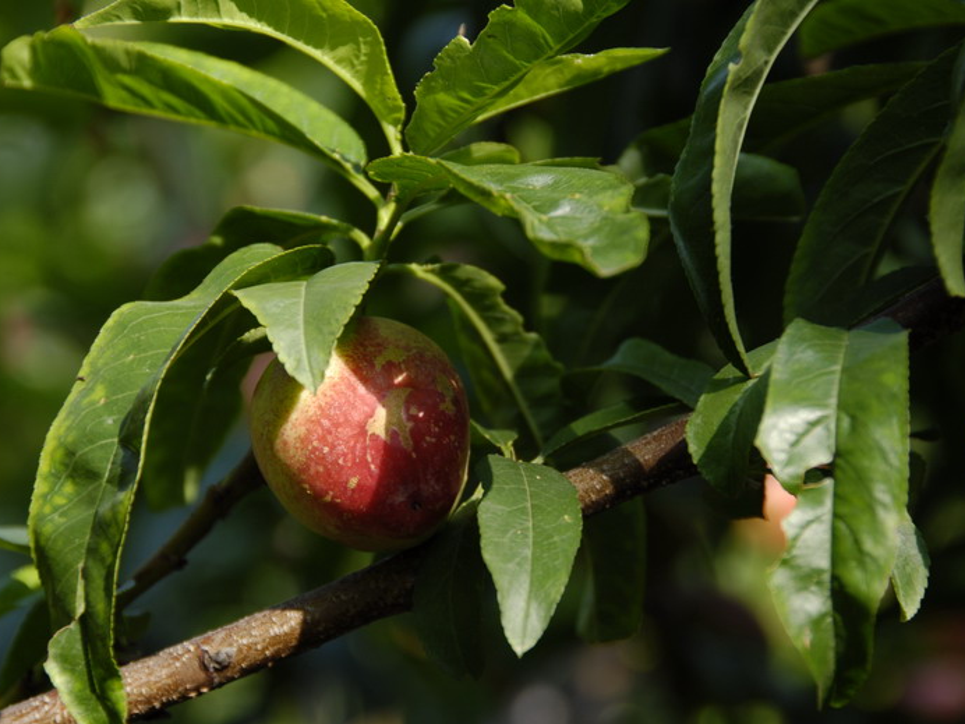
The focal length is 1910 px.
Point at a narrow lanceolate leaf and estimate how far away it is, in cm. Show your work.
Pixel: (837, 487)
Edges: (834, 702), (842, 331)
Size in pixels = sqrt((842 - 834)**2 + (702 - 331)**2) = 371 px
Physical size ~ 8.7 cm
Depth = focal length * physical size / size in pixels = 1910 * 8.7 / 371 = 44.8 cm
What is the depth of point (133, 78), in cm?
54.0
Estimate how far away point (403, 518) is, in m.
0.512
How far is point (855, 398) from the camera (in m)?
0.453
